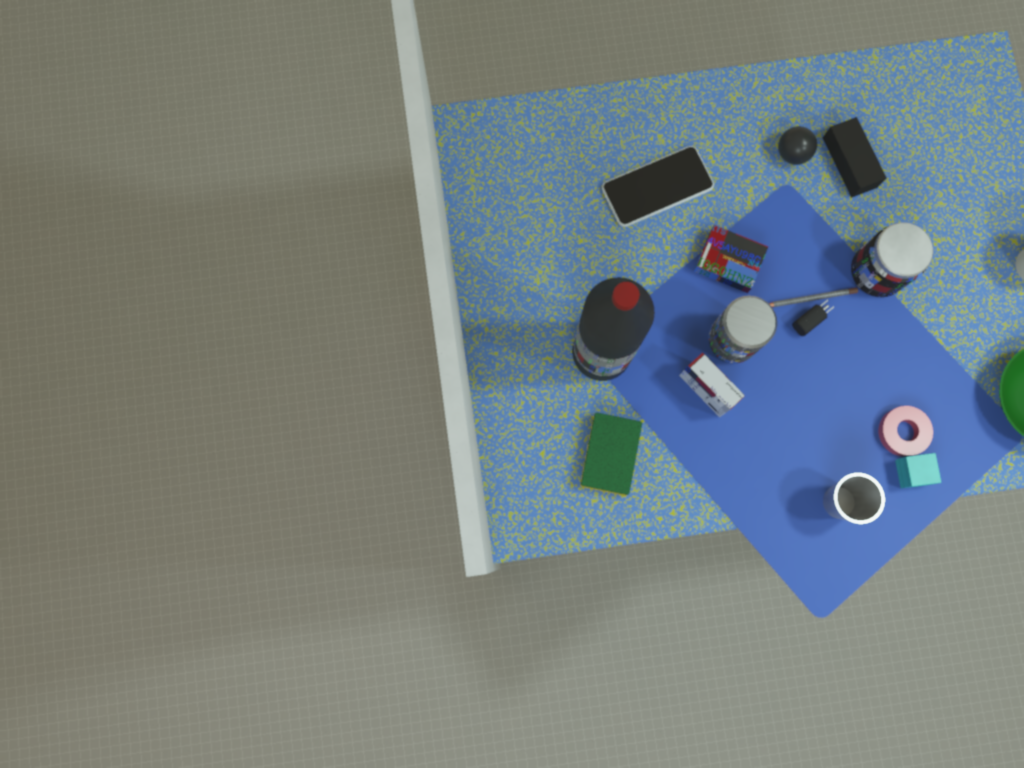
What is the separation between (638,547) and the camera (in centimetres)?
229.4

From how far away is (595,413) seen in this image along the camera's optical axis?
1406 millimetres

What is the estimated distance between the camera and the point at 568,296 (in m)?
1.46

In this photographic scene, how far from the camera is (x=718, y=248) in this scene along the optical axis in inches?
56.92

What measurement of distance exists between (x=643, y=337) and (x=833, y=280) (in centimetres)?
41.5

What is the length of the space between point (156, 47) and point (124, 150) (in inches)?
11.25

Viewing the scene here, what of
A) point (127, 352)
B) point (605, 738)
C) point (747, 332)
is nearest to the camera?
point (747, 332)

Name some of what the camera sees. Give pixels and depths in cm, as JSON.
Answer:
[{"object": "box", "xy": [854, 157], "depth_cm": 146.0}, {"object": "phone", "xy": [657, 186], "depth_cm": 148.6}]

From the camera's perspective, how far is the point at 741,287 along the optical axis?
144.9 cm

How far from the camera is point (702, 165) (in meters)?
1.49

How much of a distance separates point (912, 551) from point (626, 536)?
1.19 m

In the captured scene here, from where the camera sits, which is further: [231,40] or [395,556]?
[231,40]

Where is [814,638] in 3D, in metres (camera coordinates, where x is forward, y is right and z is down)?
(2.257, 0.691, 0.581)

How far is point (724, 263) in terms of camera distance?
56.75 inches

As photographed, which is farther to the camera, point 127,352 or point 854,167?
point 127,352

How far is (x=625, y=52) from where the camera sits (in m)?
2.52

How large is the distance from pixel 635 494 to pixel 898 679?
3.941 ft

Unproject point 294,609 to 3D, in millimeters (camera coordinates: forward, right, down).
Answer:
(2268, -499, 518)
